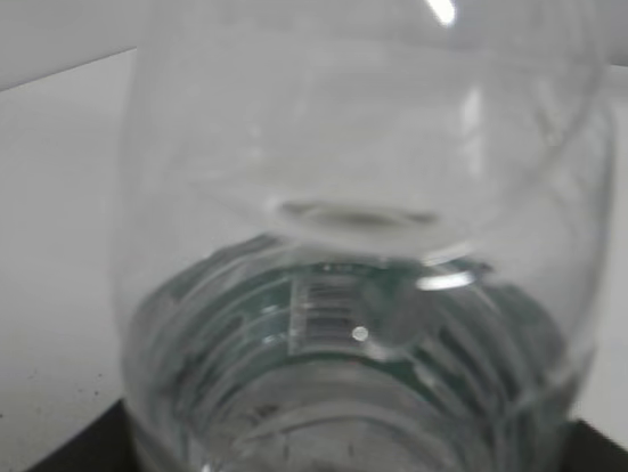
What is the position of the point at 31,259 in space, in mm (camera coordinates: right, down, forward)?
(-114, 9, 230)

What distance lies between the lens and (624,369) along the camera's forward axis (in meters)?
0.176

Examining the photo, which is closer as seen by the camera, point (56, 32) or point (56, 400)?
point (56, 400)

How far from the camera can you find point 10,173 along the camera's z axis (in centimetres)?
28.3

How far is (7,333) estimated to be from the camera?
7.68 inches

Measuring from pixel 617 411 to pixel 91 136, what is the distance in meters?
0.295

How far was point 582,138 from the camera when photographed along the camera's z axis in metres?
0.349

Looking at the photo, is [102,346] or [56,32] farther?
[56,32]

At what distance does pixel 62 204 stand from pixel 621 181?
0.290 m

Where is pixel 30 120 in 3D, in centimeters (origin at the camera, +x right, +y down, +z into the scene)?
(-16.8, -6.9, 33.5)

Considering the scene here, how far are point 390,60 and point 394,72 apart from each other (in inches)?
0.49

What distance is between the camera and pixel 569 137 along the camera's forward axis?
0.350 meters

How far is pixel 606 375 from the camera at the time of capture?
6.82 inches

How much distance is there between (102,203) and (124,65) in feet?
0.684

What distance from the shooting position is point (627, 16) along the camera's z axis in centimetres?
49.6

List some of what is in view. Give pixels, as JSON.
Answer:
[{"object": "bottle wall", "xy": [353, 249]}]

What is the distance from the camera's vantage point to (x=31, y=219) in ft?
0.831
